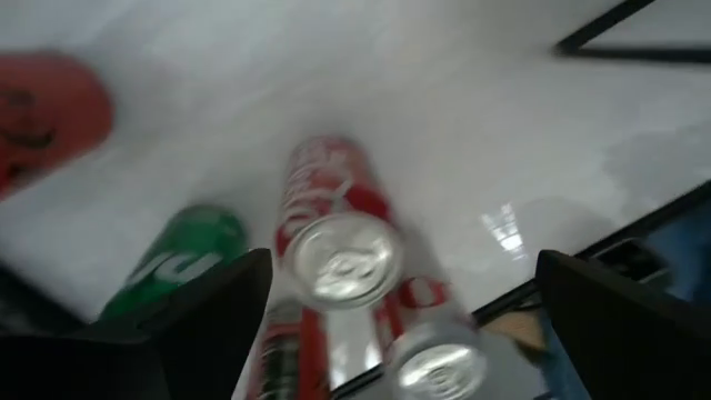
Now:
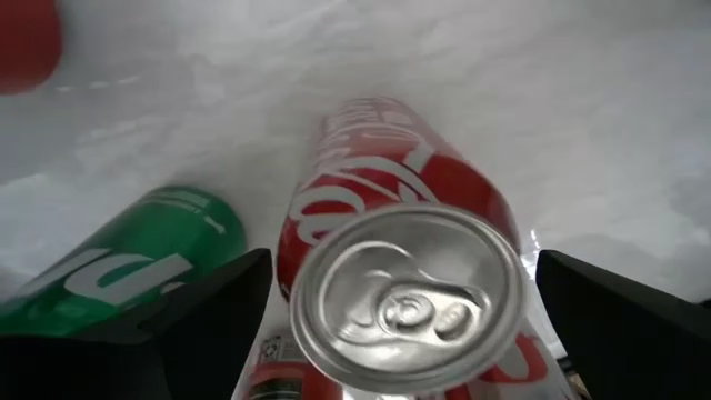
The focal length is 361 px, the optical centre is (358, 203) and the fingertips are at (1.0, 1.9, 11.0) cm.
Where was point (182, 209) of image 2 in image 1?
[206, 222]
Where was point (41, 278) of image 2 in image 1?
[138, 273]
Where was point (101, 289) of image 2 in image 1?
[176, 275]
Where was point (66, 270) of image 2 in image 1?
[151, 267]
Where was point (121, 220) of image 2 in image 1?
[169, 234]
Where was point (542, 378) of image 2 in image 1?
[443, 303]
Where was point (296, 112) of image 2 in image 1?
[276, 146]
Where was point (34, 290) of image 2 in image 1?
[138, 280]
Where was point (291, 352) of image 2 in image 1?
[290, 316]
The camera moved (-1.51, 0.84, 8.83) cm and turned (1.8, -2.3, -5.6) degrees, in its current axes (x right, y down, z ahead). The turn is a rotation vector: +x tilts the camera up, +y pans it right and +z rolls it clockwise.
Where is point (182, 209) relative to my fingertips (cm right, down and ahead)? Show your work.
Same point in image 1: (206, 222)
Lens distortion: small
With the camera's turn undone = (206, 222) rotated by (-1.8, 2.3, 5.6) degrees = (221, 219)
Parallax in x = 221 − 182 = 39 px
Pixels from centre = 221 − 358 = -137 px
Depth = (focal length × move right − pixels from centre × move ahead) ÷ parallax = (361 × (-1.51) − (-137) × 8.83) ÷ 39 = (-545.11 − (-1209.71)) ÷ 39 = 664.6 ÷ 39 = 17.0 cm
Right of the camera = (x − centre x) × depth ÷ focal length = (182 − 358) × 17.0 ÷ 361 = -8.3 cm
Down from the camera = (y − centre y) × depth ÷ focal length = (209 − 203) × 17.0 ÷ 361 = 0.3 cm
From the fingertips = (right, down, depth) − fingertips = (-8.3, 0.3, 17.0) − (1.0, 1.9, 11.0) = (-9.3, -1.6, 6.0) cm
Between the fingers? no
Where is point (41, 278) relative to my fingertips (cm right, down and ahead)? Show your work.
Same point in image 1: (138, 273)
Lens distortion: small
With the camera's turn undone = (138, 273) rotated by (-1.8, 2.3, 5.6) degrees = (150, 262)
Parallax in x = 150 − 41 = 109 px
Pixels from centre = 150 − 358 = -208 px
Depth = (focal length × move right − pixels from centre × move ahead) ÷ parallax = (361 × (-1.51) − (-208) × 8.83) ÷ 109 = (-545.11 − (-1836.64)) ÷ 109 = 1291.53 ÷ 109 = 11.8 cm
Right of the camera ≈ -10.5 cm
Down from the camera ≈ 2.5 cm
From the fingertips = (right, down, depth) − fingertips = (-10.5, 2.5, 11.8) − (1.0, 1.9, 11.0) = (-11.5, 0.6, 0.8) cm
Between the fingers? no
